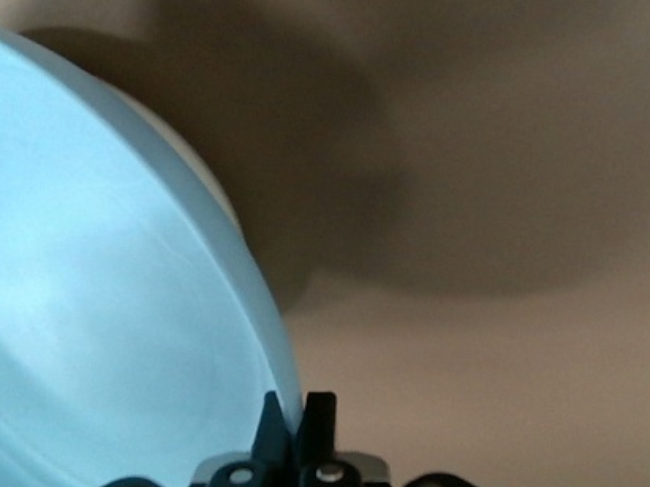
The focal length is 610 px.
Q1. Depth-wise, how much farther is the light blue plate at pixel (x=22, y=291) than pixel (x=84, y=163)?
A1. Approximately 39 mm

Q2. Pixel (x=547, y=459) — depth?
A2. Approximately 331 mm

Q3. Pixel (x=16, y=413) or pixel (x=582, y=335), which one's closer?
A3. Pixel (x=16, y=413)

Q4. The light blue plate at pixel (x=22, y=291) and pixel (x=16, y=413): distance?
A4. Approximately 52 mm

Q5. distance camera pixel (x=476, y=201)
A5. Approximately 243 mm

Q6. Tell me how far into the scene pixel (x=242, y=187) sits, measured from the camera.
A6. Approximately 278 mm

